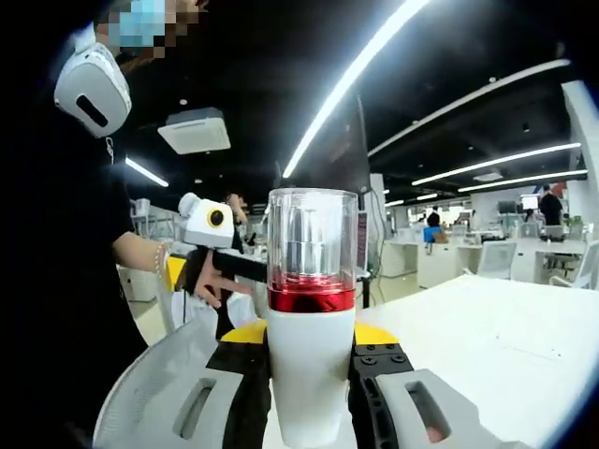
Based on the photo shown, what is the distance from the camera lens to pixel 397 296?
8.927ft

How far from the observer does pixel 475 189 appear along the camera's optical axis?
4767mm

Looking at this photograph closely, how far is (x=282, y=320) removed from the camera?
7.5cm

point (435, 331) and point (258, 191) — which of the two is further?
point (258, 191)

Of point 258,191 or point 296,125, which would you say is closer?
point 296,125

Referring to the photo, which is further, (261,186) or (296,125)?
(261,186)

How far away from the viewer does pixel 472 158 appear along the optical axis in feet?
11.314

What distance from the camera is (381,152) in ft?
13.191

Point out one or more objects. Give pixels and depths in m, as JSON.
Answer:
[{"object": "pump bottle", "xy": [311, 319], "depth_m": 0.073}]

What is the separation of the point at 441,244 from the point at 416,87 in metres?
2.254

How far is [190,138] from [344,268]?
10.312ft

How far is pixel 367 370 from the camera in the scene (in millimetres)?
61

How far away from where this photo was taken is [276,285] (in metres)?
0.078

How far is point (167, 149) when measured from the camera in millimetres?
2767

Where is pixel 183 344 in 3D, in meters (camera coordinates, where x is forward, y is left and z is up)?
(0.239, 0.210, -0.184)

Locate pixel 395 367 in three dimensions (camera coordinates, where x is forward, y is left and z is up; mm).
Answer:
(60, -34, -53)

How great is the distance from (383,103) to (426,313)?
2.886 metres

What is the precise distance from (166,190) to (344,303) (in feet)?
20.781
